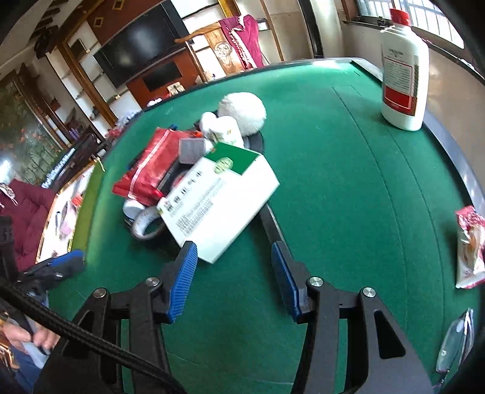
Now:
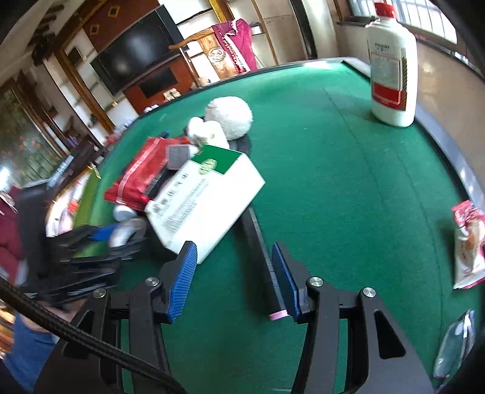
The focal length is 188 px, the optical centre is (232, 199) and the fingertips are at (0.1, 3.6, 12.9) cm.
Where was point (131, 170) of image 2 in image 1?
[143, 163]
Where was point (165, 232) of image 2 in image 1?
[179, 231]
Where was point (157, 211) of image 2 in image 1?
[169, 209]
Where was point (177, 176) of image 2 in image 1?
[190, 173]
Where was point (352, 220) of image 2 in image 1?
[363, 219]
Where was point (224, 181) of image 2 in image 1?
[241, 181]
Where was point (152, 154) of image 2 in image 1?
[163, 147]
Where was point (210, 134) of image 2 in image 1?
[226, 130]
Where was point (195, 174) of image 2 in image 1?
[210, 172]
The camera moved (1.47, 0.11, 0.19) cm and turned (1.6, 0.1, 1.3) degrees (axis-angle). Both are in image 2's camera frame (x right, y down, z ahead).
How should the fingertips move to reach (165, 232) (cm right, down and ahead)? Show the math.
Same point in image 1: (179, 231)
Lens distortion: too large to triangulate
Estimated depth ≈ 14.5 cm
Right of the camera ≈ -5.4 cm
Down from the camera ≈ 2.6 cm
From the fingertips = (right, down, depth) − fingertips = (-5.4, 2.6, 14.5) − (0.1, 3.6, 12.9) = (-5.5, -1.0, 1.6) cm
Between the fingers? no
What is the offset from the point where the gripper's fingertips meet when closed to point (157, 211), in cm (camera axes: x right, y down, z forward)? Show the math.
Same point in image 1: (169, 209)
Lens distortion: too large to triangulate
Estimated depth ≈ 16.4 cm
Right of the camera ≈ -6.9 cm
Down from the camera ≈ 1.1 cm
From the fingertips = (right, down, depth) − fingertips = (-6.9, 1.1, 16.4) − (0.1, 3.6, 12.9) = (-7.0, -2.5, 3.5) cm
Between the fingers? no
